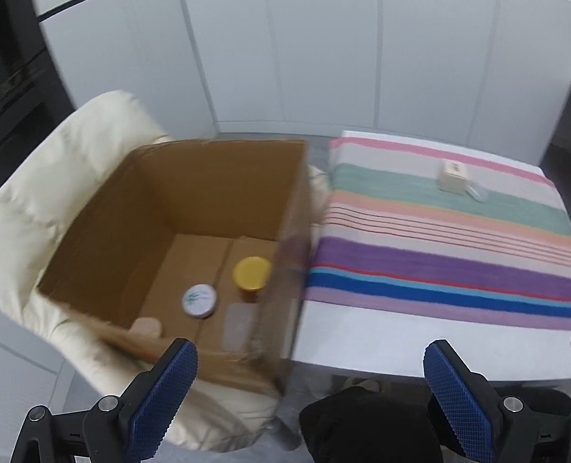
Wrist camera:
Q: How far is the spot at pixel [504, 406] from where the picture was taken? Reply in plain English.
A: About 54 mm.
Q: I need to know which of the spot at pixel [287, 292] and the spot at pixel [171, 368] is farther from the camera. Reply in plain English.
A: The spot at pixel [287, 292] is more distant.
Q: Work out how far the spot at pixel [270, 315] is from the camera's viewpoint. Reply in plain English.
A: It's roughly 248 mm from the lens.
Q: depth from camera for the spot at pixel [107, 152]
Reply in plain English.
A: Maybe 516 mm.
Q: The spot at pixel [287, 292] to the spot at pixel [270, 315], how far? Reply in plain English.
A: Just about 61 mm.
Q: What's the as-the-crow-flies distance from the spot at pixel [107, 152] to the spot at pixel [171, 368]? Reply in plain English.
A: They're about 589 mm apart.
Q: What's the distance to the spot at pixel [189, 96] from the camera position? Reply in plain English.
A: The spot at pixel [189, 96] sits about 1338 mm away.
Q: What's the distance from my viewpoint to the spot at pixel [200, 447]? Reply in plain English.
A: I'd estimate 253 mm.
